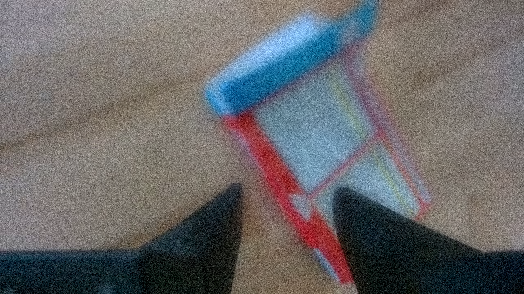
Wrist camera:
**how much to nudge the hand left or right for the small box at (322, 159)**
Right 2.3 centimeters

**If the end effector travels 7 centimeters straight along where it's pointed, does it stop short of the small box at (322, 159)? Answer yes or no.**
No

